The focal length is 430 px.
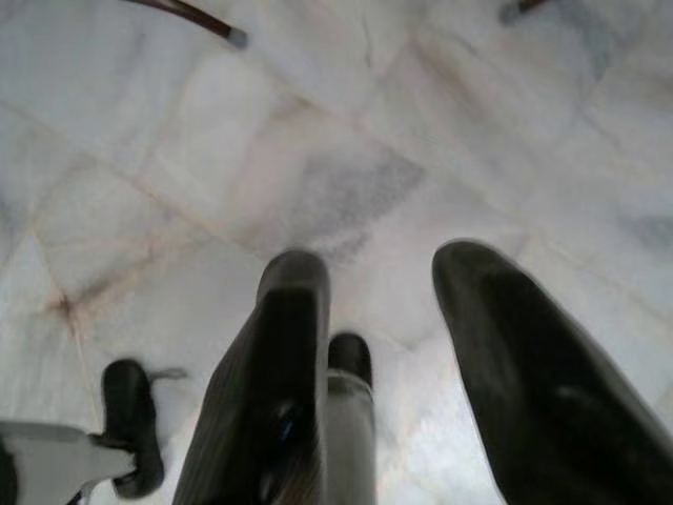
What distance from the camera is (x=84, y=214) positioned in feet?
2.203

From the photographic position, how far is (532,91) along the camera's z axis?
2.112 ft

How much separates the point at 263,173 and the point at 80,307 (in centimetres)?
35.3

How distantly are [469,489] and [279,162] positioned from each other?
21.83 inches

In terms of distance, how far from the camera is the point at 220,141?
2.190 ft

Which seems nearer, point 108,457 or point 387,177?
point 108,457

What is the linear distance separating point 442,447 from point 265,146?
20.44 inches

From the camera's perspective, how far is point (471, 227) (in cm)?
63.0

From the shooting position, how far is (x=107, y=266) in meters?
0.661

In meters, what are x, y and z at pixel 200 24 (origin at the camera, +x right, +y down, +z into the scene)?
(-0.193, -0.332, 0.622)

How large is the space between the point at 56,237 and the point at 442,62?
2.192 ft

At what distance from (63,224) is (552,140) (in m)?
0.773

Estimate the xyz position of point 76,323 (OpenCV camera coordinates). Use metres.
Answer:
(-0.395, 0.115, 0.656)

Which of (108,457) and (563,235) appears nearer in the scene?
(108,457)

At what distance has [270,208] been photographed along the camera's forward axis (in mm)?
653

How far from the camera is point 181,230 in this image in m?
0.659

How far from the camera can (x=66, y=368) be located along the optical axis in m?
0.651

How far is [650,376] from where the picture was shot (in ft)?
1.979

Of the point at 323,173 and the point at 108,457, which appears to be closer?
the point at 108,457

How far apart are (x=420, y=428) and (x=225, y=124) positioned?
1.793 ft

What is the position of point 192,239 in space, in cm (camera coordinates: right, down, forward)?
(-21.4, -1.6, 65.6)
